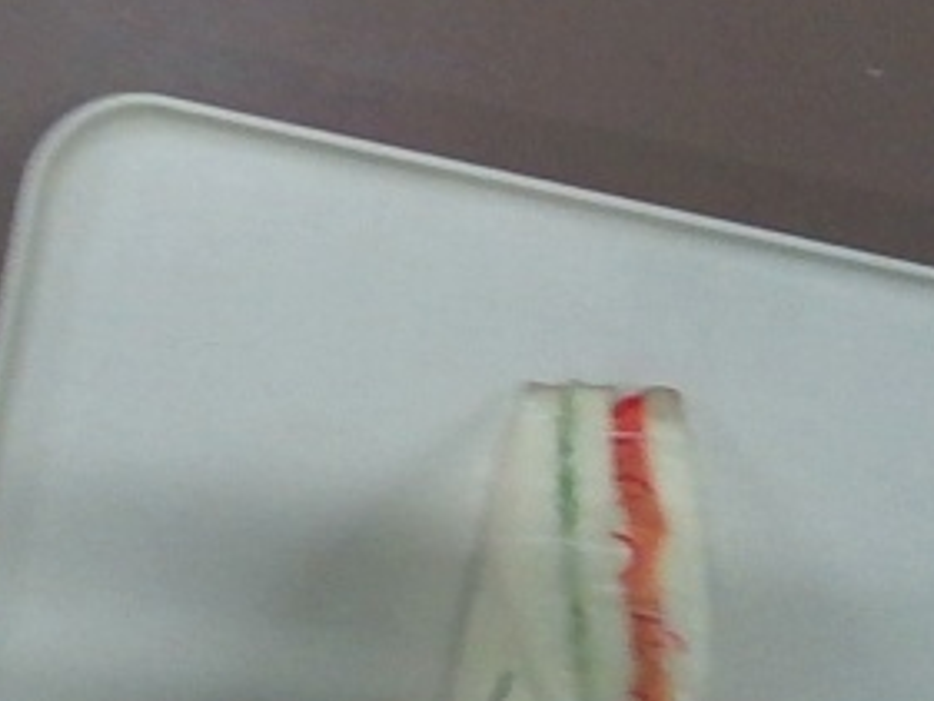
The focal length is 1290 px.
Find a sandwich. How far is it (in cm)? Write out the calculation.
Location: (576, 642)
Edge pixels: (471, 605), (698, 652)
Size in the image = √((698 − 471)² + (652 − 605)²) = 232 px
Real size ≈ 6.6 cm
Depth = focal length × real size / size in the image = 1290 × 6.6 / 232 = 36.7 cm
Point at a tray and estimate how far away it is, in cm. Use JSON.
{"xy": [227, 526], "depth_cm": 38.9}
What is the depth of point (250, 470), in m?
0.388
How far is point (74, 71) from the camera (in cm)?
38.3
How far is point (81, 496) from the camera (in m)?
0.387
